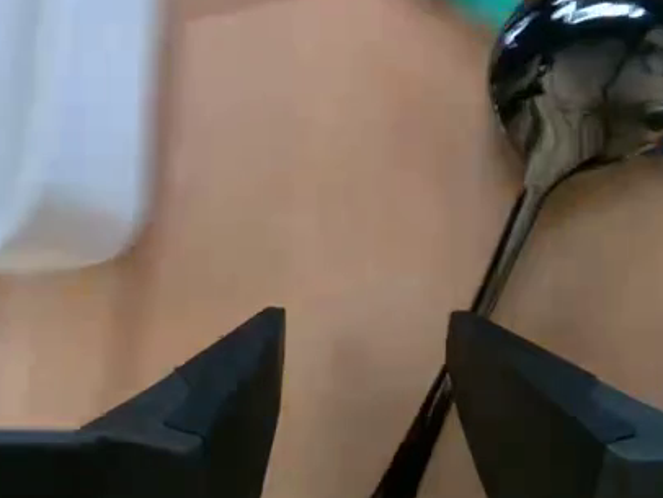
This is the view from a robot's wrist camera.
right shift needed to reach the handle seen at <436, 420>? True or false?
Answer:
True.
Tell me whether the handle seen at <436, 420> is above or below the gripper axis in the wrist view, and how far.
Answer:
That's 2 cm down, gripper frame.
